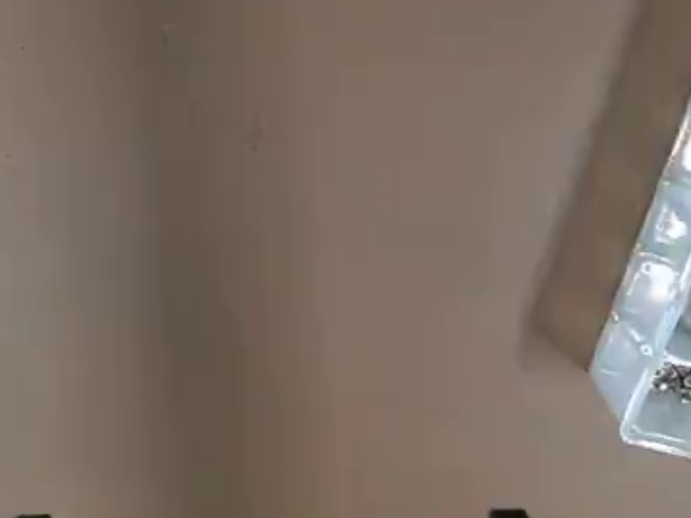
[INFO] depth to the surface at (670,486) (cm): 64
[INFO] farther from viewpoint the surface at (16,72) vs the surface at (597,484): surface at (597,484)
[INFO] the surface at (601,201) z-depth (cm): 57
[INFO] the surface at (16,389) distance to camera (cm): 61
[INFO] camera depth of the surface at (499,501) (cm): 64
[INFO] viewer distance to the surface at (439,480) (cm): 63
